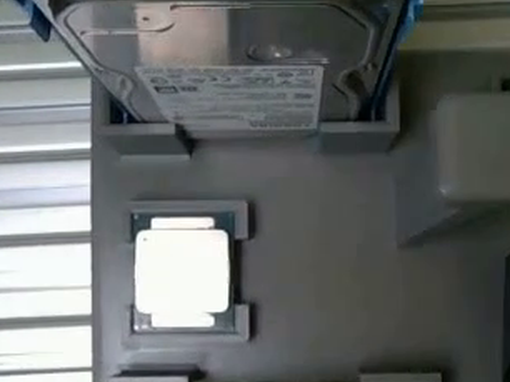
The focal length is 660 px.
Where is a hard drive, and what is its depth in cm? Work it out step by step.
Pixel: (227, 20)
Endpoints: (23, 5), (413, 22)
Size in the image = √((413 − 23)² + (22 − 5)²) = 390 px
Real size ≈ 10.9 cm
Distance from the camera = focal length × real size ÷ size in the image = 660 × 10.9 ÷ 390 = 18.4 cm
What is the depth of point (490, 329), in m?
0.308
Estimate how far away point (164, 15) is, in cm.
17.7
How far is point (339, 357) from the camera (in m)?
0.308
